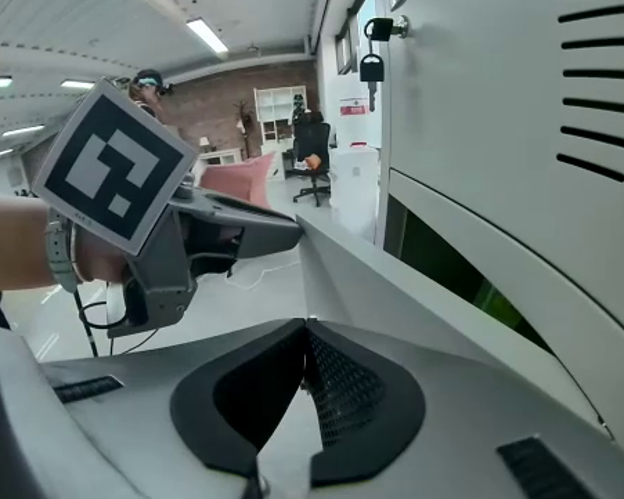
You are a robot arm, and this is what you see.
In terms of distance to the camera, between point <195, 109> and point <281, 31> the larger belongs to point <195, 109>.
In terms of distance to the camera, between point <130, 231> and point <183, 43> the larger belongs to point <183, 43>.
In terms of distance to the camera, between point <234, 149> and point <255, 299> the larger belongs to point <234, 149>.
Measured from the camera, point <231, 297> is 139 cm away.
